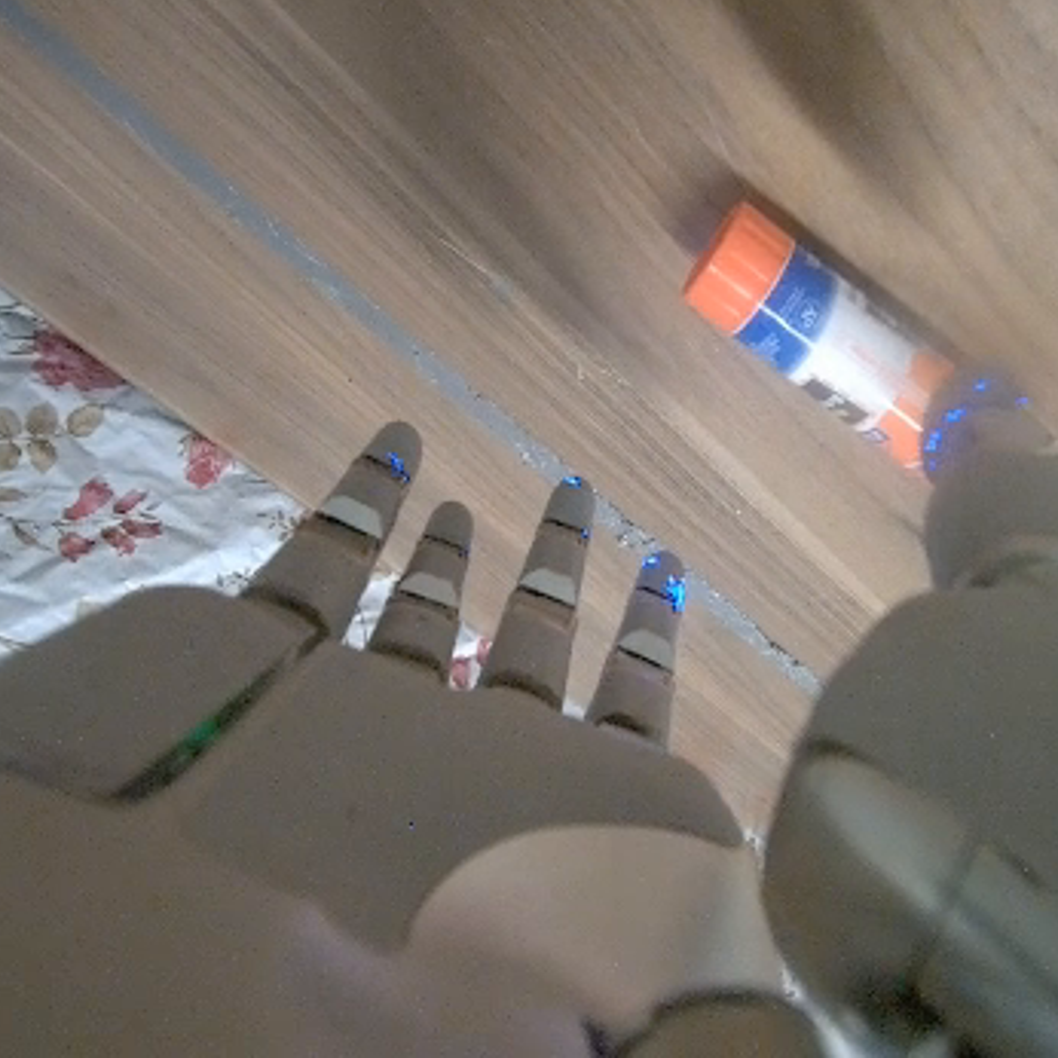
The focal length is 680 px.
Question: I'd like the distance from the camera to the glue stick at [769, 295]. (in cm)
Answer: 16.7

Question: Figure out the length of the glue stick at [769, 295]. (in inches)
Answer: 2.6

